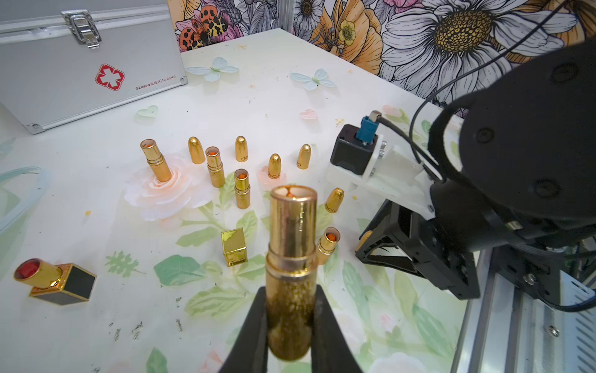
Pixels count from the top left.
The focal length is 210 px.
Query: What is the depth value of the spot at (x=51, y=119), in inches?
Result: Somewhere near 12.7 inches.
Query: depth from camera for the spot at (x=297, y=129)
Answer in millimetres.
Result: 408 millimetres or so.
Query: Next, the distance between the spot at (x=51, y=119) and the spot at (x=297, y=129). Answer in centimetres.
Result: Just about 39.3 centimetres.
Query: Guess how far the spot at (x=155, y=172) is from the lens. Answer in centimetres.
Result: The spot at (x=155, y=172) sits about 28.5 centimetres away.
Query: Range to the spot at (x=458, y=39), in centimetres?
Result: It's 48.7 centimetres away.
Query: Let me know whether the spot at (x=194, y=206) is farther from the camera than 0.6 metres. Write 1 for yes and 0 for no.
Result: 0
